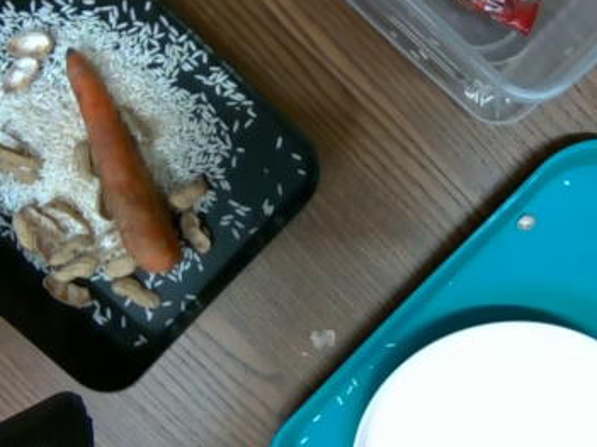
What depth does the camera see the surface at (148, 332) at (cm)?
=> 35 centimeters
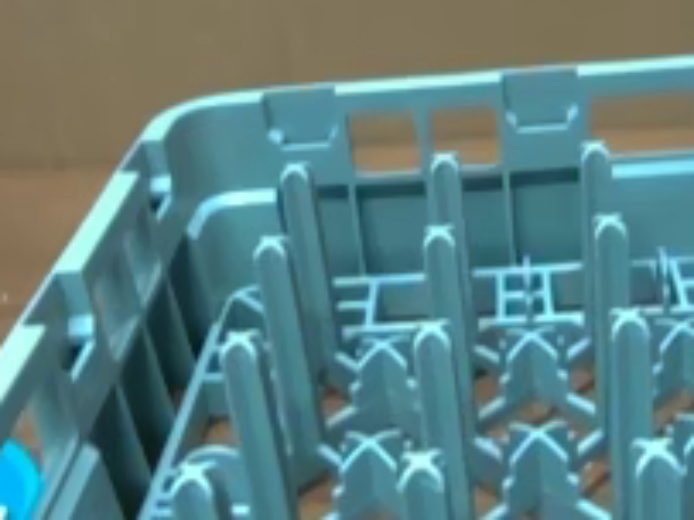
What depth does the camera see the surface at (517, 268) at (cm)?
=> 46 centimeters
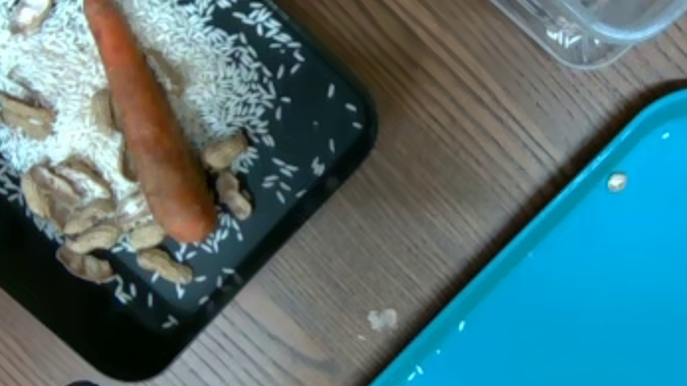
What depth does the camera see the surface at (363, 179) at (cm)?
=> 33 centimeters
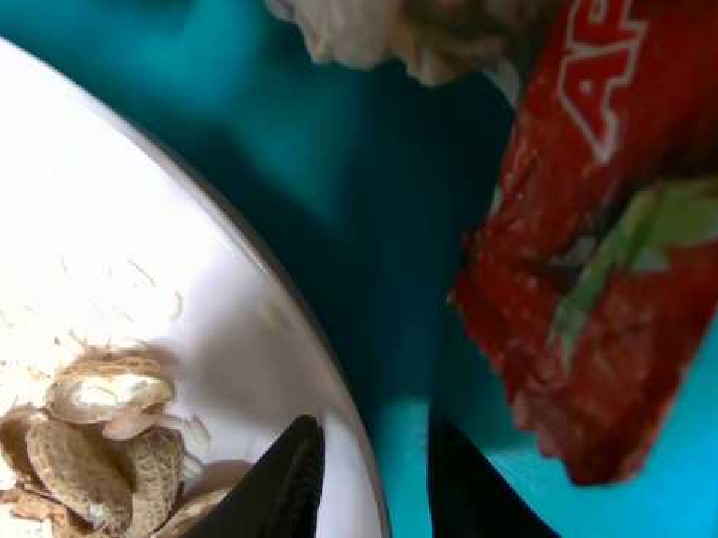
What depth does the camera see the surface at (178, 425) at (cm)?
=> 10 centimeters
